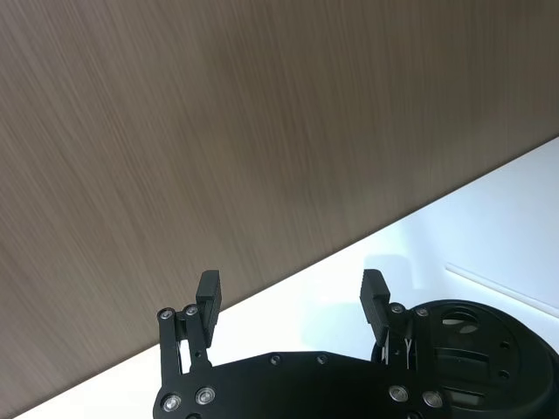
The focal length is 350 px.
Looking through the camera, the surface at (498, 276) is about 0.347 metres away.
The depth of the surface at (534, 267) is 0.345 metres.
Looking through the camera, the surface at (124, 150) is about 0.320 metres away.
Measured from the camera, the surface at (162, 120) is 0.327 metres away.
